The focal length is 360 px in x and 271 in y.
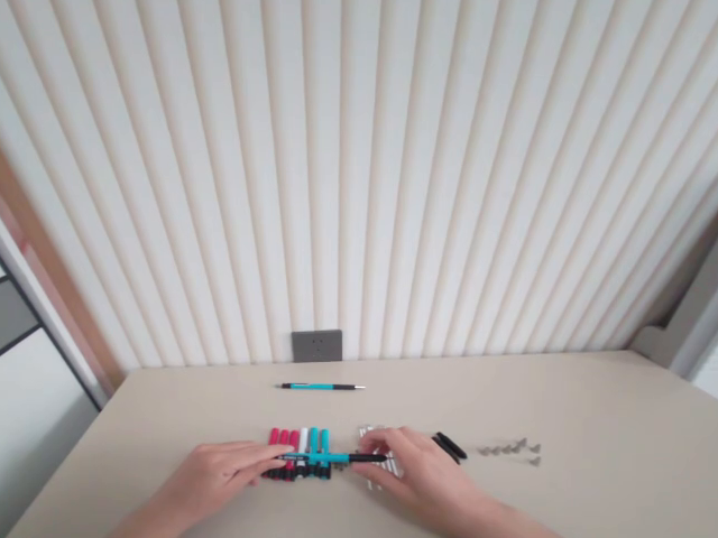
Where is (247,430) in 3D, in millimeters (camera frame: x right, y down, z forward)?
(-151, 294, 434)

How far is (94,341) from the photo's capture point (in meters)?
0.531

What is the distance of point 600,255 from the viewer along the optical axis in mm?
618

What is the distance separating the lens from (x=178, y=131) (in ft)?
1.369

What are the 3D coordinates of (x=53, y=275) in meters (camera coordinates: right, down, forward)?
(-0.437, 0.010, 0.462)

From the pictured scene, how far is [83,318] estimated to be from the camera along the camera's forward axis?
507mm

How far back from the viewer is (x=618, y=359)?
71.4 cm

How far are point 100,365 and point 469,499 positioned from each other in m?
0.622

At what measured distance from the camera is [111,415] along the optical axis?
1.395 feet

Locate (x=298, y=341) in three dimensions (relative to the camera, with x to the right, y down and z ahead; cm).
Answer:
(-10.5, 16.7, 59.1)

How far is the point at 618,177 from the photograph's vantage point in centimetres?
55.5

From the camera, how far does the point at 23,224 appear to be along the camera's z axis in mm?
425

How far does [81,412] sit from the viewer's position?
507 millimetres
